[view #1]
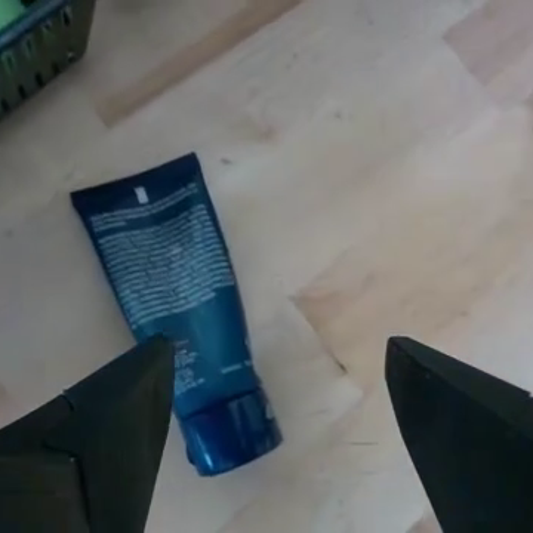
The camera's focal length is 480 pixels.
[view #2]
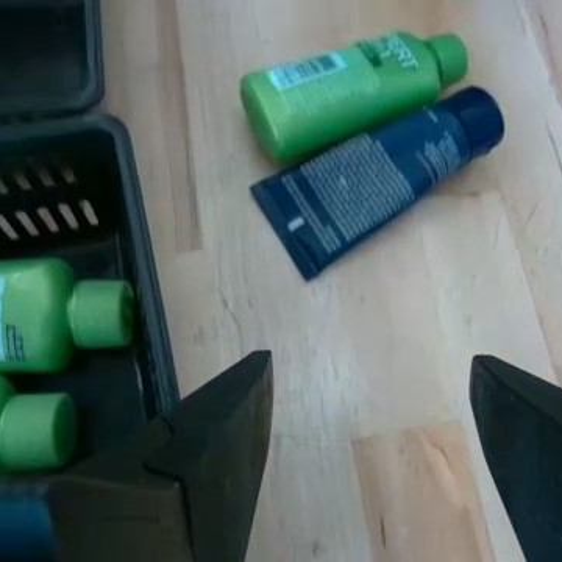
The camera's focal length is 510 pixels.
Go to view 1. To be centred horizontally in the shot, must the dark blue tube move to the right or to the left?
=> Right
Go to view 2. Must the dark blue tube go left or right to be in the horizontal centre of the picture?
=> Left
